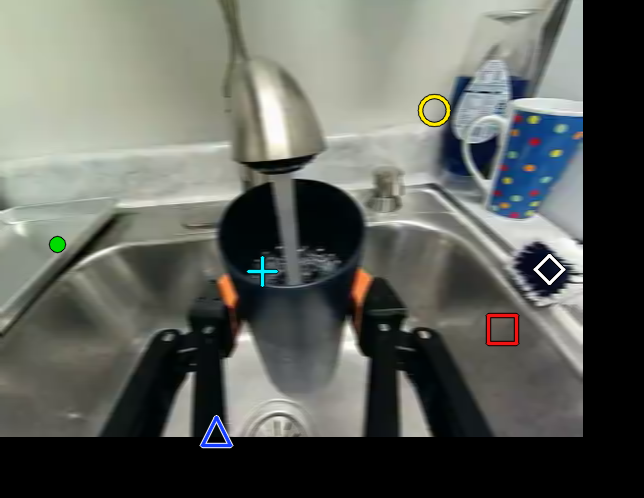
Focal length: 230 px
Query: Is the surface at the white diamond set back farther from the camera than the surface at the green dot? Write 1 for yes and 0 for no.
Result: 0
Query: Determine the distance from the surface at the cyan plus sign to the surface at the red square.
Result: 273 mm
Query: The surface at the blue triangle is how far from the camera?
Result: 79 mm
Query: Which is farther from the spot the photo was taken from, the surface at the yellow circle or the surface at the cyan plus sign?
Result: the surface at the yellow circle
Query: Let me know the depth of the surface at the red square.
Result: 238 mm
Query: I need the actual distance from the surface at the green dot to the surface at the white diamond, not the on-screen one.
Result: 605 mm
